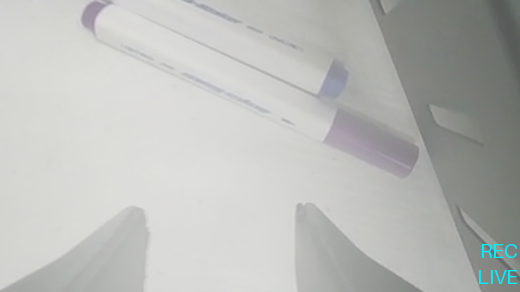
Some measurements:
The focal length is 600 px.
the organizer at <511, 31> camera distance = 7.2 centimeters
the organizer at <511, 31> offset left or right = Right: 3.8 centimeters
